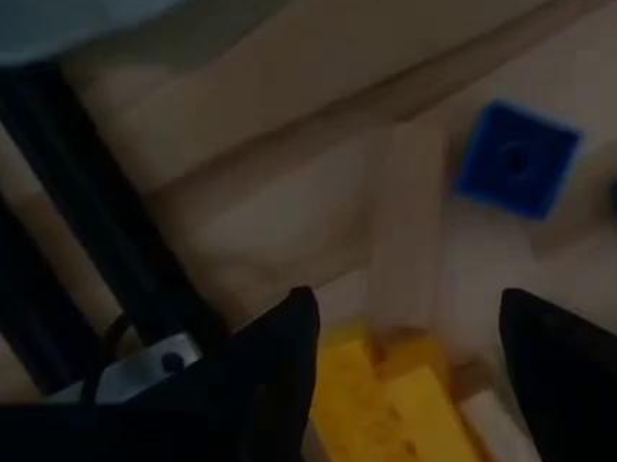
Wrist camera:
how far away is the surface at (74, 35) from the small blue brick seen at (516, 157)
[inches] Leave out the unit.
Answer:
5.1
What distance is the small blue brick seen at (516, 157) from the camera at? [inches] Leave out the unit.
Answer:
5.7
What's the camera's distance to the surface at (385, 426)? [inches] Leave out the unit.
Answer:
7.0
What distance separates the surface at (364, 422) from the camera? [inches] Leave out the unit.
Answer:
7.1
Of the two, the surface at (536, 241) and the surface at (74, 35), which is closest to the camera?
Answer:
surface at (74, 35)
